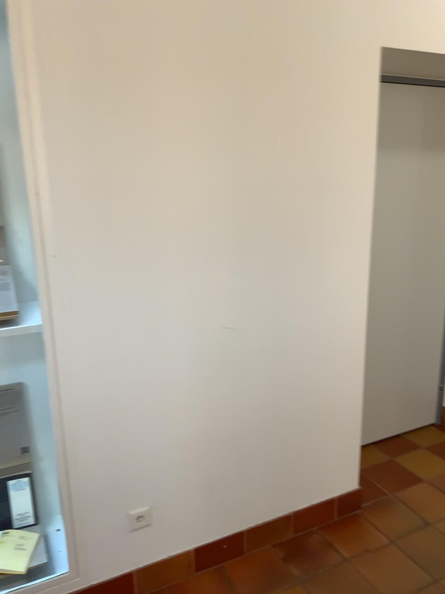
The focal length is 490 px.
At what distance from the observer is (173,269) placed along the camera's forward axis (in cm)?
178

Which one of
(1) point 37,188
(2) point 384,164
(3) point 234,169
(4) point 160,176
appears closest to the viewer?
(1) point 37,188

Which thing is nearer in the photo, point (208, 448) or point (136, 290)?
point (136, 290)

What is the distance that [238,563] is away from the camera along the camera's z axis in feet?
6.85

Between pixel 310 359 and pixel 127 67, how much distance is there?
4.47 feet

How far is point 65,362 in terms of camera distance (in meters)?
1.66

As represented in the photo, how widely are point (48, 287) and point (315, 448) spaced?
1416 mm

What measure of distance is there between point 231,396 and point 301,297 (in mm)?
505

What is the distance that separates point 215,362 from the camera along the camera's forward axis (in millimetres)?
1938

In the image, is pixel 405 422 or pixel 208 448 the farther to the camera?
pixel 405 422

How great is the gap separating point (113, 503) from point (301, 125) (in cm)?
161

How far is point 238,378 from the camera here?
78.9 inches

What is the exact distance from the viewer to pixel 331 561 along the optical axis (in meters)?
2.10

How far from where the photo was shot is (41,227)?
1535 millimetres

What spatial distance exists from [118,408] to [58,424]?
0.69 feet

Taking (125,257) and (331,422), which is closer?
(125,257)

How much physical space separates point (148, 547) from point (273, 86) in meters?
1.85

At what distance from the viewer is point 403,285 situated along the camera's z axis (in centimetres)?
290

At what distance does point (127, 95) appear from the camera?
1583 millimetres

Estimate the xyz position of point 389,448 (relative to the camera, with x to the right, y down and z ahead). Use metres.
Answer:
(1.02, 0.95, 2.98)

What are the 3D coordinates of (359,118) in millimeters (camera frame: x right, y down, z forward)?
(565, -706, 2020)

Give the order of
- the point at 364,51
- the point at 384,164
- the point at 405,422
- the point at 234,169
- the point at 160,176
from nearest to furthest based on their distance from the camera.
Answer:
the point at 160,176
the point at 234,169
the point at 364,51
the point at 384,164
the point at 405,422

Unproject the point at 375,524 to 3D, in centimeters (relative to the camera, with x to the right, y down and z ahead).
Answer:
(72, 110, 231)
